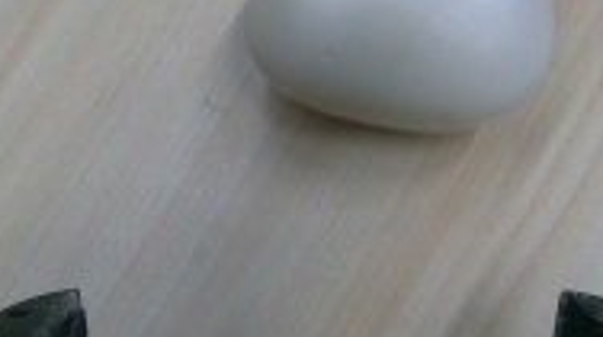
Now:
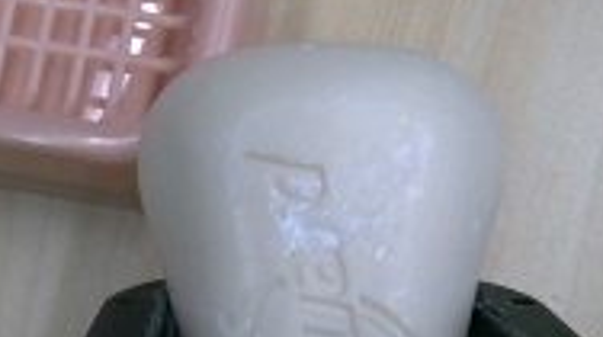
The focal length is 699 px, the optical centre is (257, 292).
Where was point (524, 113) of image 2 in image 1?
out of view
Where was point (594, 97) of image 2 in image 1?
out of view
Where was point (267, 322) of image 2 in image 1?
out of view
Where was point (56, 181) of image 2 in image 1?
out of view
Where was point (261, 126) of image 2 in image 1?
out of view
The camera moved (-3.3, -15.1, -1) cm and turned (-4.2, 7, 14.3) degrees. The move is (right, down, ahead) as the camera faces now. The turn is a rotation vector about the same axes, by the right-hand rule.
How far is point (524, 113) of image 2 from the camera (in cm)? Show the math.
Same point in image 1: out of view, so can't triangulate
Depth ≈ 15.9 cm
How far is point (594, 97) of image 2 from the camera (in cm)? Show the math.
Same point in image 1: out of view, so can't triangulate
Depth ≈ 15.9 cm
